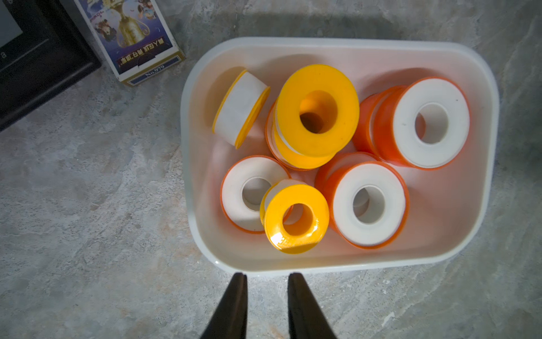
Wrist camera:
### i wonder if the sealing tape is wider than 0.16 meters
Reply YES or NO.
NO

### what is distance of the white storage box seen at (351, 42) to the camera
Answer in m.
0.142

### How far off is the card box seen at (137, 38) from whoever took this picture in m?
0.168

